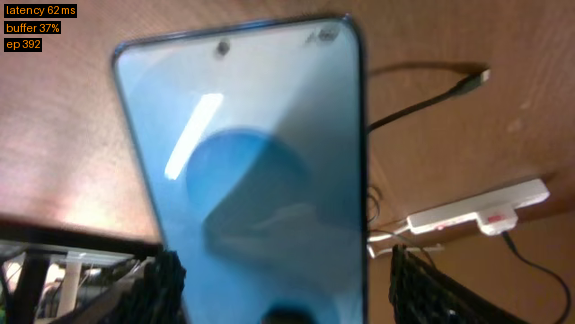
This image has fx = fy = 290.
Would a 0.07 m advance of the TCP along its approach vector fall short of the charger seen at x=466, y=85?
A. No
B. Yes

B

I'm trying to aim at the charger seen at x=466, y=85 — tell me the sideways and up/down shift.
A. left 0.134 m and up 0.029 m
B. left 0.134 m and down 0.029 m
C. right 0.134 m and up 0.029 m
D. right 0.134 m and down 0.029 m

C

